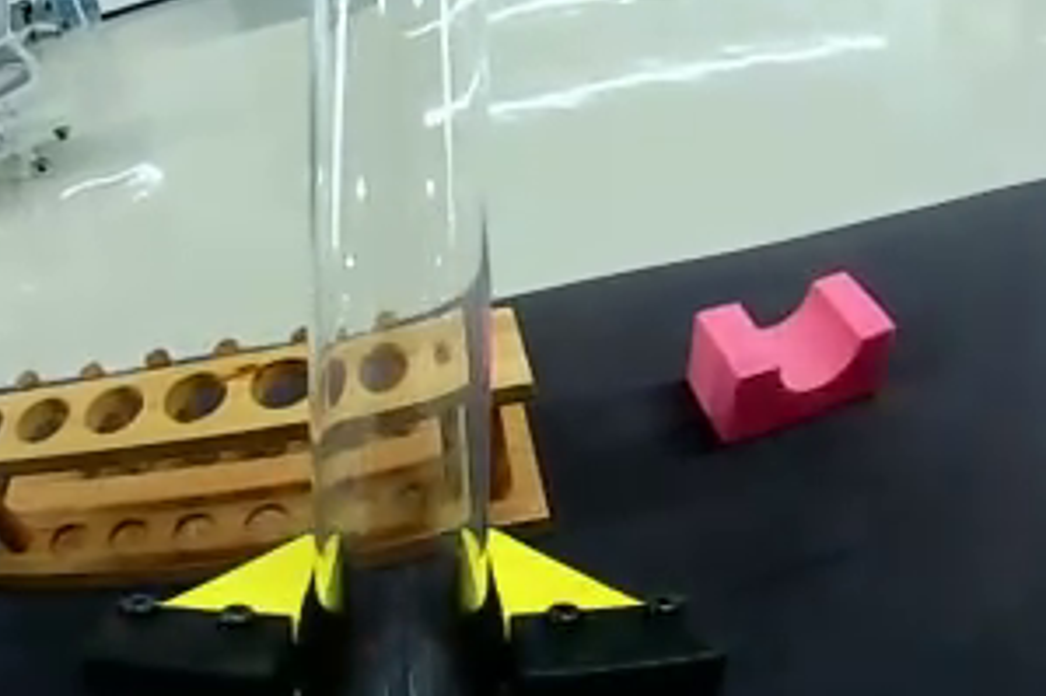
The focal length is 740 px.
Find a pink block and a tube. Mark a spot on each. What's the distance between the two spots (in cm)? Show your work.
Pink block: at (760, 382), depth: about 25.6 cm
Tube: at (404, 278), depth: about 9.3 cm
Difference in the image plane: about 13.5 cm
Depth difference = 25.6 - 9.3 = 16.3 cm
Straight-line distance = sqrt(difference in the image plane^2 + depth difference^2) = sqrt(13.5^2 + 16.3^2) = 21.2 cm
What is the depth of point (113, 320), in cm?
180.2
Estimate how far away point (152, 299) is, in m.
1.85
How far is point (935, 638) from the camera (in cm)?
18.5
